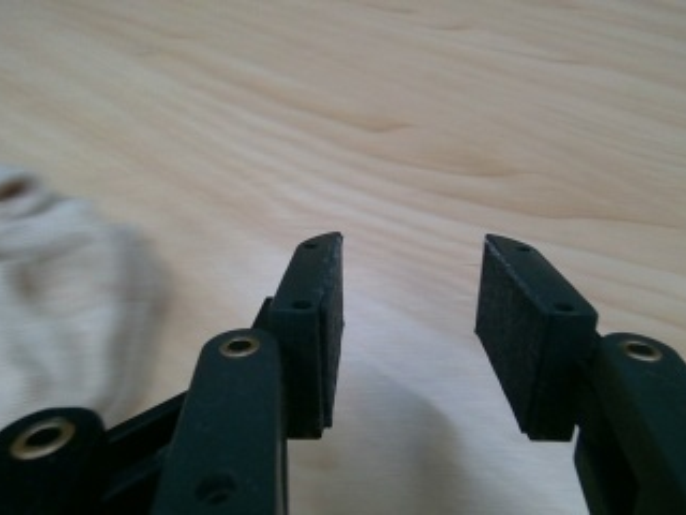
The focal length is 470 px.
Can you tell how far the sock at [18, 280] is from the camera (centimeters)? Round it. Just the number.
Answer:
14
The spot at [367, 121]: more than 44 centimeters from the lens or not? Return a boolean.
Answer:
False
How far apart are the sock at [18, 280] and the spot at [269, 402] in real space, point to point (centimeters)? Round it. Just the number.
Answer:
12
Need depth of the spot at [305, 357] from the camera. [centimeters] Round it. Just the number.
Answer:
7
